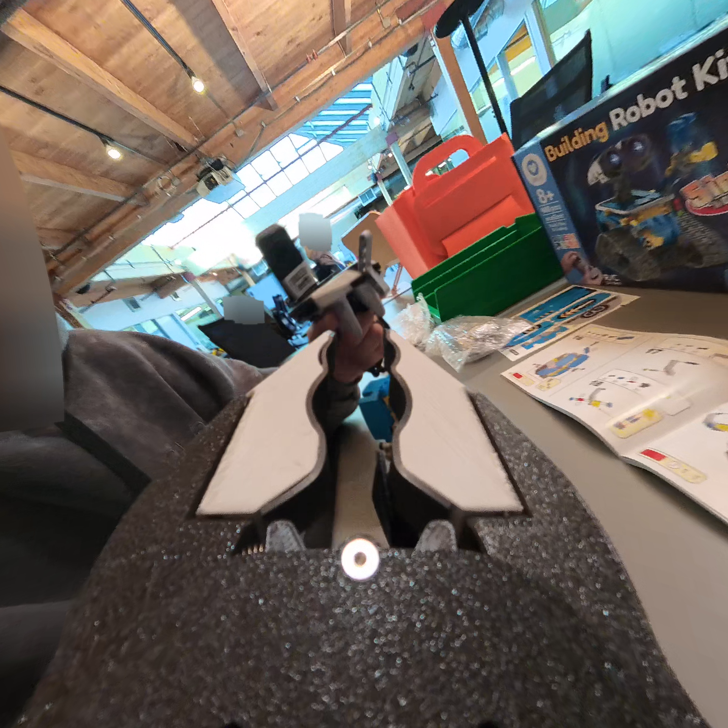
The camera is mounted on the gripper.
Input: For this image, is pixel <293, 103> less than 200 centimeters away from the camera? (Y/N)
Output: N
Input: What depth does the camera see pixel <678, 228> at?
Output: Roughly 31.0 centimeters
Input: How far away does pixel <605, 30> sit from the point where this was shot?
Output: Roughly 365.2 centimeters
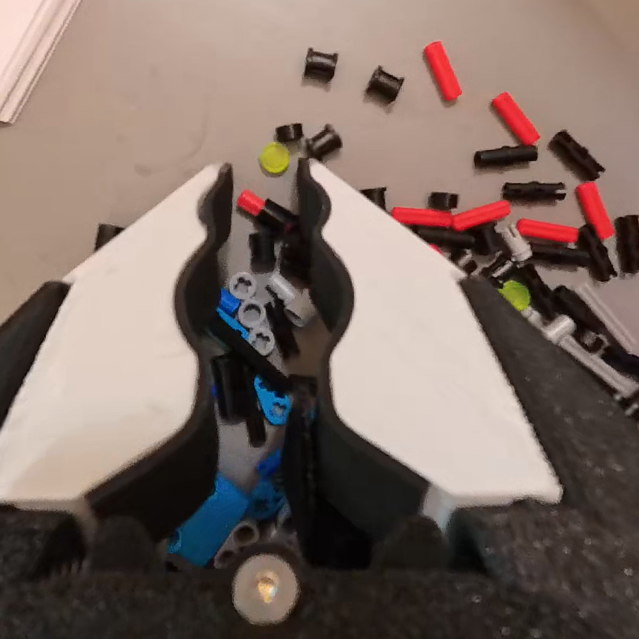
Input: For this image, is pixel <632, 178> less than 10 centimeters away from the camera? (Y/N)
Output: N
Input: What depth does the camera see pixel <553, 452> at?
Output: Roughly 7.3 centimeters
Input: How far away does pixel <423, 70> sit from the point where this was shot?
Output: Roughly 15.0 centimeters
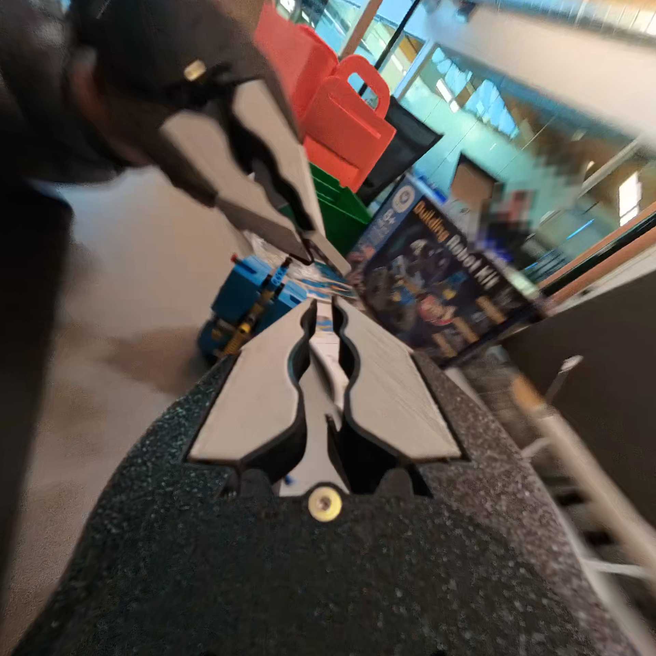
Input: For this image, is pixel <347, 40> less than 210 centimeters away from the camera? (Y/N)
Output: N
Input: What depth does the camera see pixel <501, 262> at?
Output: Roughly 39.8 centimeters
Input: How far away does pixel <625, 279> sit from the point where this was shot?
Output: Roughly 282.9 centimeters
